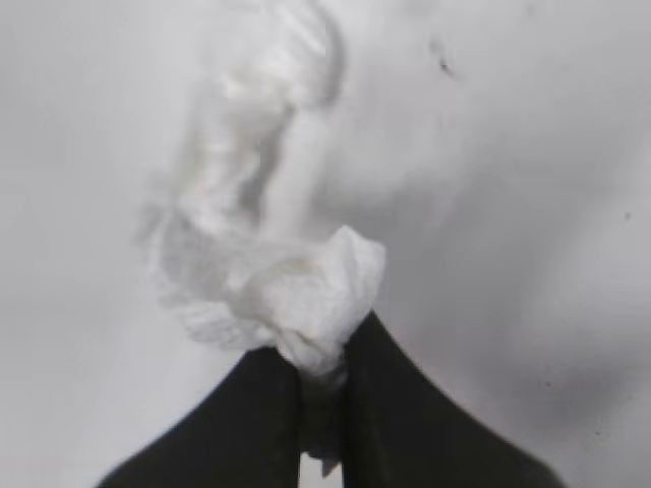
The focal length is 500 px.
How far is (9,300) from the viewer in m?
0.207

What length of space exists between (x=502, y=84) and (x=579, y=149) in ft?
0.105

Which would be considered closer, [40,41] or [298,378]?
[298,378]

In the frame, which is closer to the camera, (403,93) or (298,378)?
(298,378)

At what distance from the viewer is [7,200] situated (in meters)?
0.190

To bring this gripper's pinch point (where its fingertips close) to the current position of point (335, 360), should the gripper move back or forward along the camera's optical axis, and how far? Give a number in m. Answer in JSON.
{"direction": "back", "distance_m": 0.027}

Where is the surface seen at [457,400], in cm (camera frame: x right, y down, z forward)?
(5.0, 6.8, 19.5)

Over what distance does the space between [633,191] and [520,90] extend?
0.159 feet

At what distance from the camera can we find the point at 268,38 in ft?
0.513

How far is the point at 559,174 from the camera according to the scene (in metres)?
0.160

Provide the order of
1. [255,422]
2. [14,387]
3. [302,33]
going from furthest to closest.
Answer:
[14,387]
[302,33]
[255,422]

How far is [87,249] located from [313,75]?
0.366 feet

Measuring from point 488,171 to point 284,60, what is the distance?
7.4 cm

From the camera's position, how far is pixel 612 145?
0.154m

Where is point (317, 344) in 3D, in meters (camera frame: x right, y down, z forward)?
(-0.002, 0.022, 0.094)

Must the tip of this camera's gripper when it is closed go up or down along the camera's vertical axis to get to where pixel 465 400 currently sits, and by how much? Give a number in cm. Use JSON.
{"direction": "down", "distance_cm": 4.2}

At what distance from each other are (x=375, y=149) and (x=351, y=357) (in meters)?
0.092

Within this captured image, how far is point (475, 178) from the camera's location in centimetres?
16.4

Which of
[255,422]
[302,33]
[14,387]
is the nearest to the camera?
[255,422]

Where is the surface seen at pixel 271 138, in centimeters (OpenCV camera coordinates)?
(-1.9, -2.9, 16.7)

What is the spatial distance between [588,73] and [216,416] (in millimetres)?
139

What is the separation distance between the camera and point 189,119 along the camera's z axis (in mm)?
169

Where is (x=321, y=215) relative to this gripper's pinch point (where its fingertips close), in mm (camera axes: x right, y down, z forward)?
(-1, -29, 55)

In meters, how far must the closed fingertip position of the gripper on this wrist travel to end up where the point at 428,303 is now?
0.073

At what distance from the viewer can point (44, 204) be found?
190 mm

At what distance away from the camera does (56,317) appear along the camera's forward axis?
208 millimetres

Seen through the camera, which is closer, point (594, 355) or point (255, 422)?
point (255, 422)
